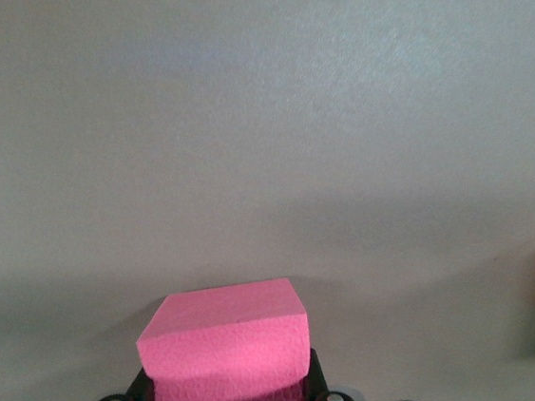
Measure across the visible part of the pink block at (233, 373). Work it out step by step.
Physical size ≈ 5.6 cm
Opposite edges: (155, 385), (308, 363)
Apparent size = √((308 − 155)² + (385 − 363)²) = 155 px
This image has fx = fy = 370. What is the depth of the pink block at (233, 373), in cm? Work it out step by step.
Distance = focal length × physical size ÷ apparent size = 370 × 5.6 ÷ 155 = 13.4 cm
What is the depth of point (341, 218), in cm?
19.8
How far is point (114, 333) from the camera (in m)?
0.196
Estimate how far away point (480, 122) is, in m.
0.197
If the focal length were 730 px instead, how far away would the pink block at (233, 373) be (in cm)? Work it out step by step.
Distance = focal length × physical size ÷ apparent size = 730 × 5.6 ÷ 155 = 26.4 cm
